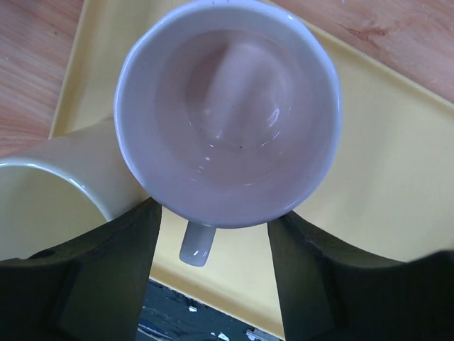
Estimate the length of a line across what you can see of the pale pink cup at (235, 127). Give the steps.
Actual size ≈ 8.4 cm
Edges: (166, 15), (287, 211)
Apparent size = √((287 - 166)² + (211 - 15)²) = 230 px
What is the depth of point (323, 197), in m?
0.204
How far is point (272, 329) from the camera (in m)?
0.247
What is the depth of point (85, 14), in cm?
18.0
